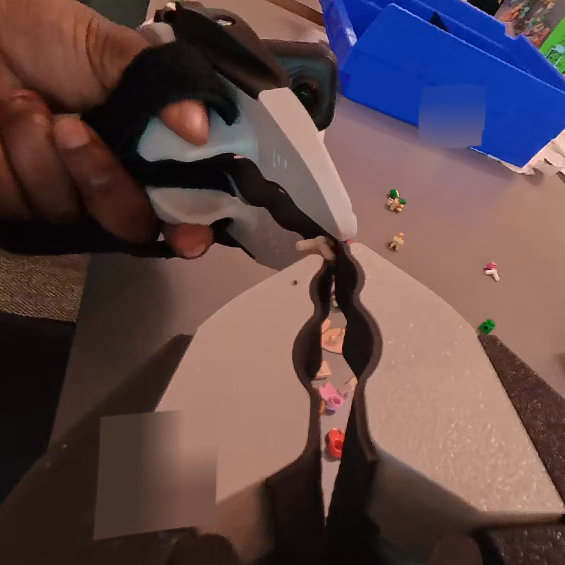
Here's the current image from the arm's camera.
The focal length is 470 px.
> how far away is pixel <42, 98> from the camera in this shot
18.4 centimetres
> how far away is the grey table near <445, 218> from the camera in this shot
40.9 centimetres
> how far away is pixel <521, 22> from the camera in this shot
92.2 centimetres
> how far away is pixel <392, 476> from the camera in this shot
6.6 centimetres
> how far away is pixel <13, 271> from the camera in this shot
106.3 centimetres
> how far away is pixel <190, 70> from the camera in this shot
15.4 centimetres
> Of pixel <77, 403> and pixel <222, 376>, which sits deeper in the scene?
pixel <77, 403>
